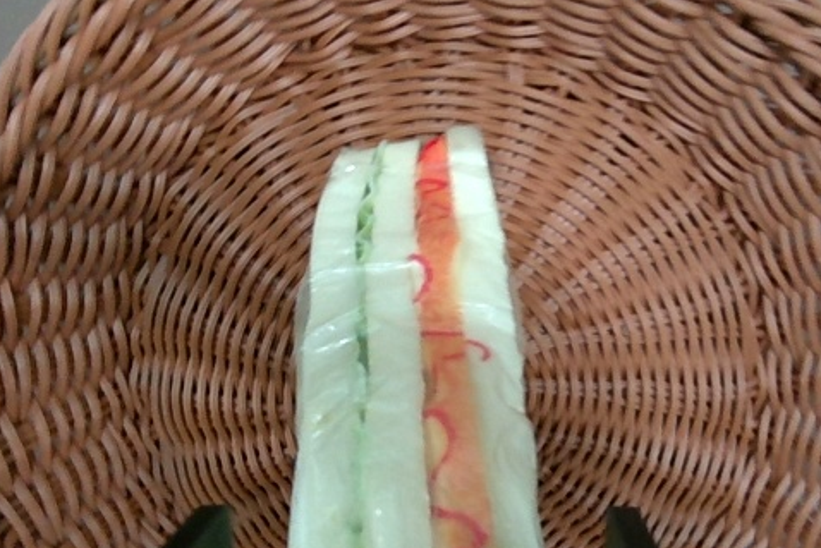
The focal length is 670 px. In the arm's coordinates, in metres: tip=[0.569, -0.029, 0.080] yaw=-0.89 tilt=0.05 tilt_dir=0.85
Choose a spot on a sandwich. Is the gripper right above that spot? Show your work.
Sandwich: at (419, 437)
Where the gripper would land: (424, 521)
Offset right in the picture ≈ 0.003 m
Offset up in the picture ≈ 0.030 m
Picture right, in the arm's axes = (cos(yaw), sin(yaw)) = (cos(-0.89), sin(-0.89)) = (0.629, -0.777)
Picture up, in the arm's axes = (-sin(yaw), cos(yaw)) = (0.777, 0.629)
Move = offset right * picture right + offset up * picture up = 0.003 * (0.629, -0.777) + 0.030 * (0.777, 0.629) = (0.025, 0.017) m
Goal = tip + move = (0.569, -0.029) + (0.025, 0.017) = (0.594, -0.012) m
Length of the move = sqrt(0.025^2 + 0.017^2) = 0.030 m
Lined up (within 0.02 m)? 0.030 >= 0.02, so no
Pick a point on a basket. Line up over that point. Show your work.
Basket: at (744, 231)
Where the gripper would land: (424, 521)
Offset right in the picture ≈ 0.101 m
Offset up in the picture ≈ 0.070 m
Picture right, in the arm's axes = (cos(yaw), sin(yaw)) = (cos(-0.89), sin(-0.89)) = (0.629, -0.777)
Picture up, in the arm's axes = (-sin(yaw), cos(yaw)) = (0.777, 0.629)
Move = offset right * picture right + offset up * picture up = 0.101 * (0.629, -0.777) + 0.070 * (0.777, 0.629) = (0.118, -0.034) m
Goal = tip + move = (0.569, -0.029) + (0.118, -0.034) = (0.687, -0.063) m
Length of the move = sqrt(0.118^2 + (-0.034)^2) = 0.123 m
Lined up to begin with (within 0.02 m)? 0.123 >= 0.02, so no
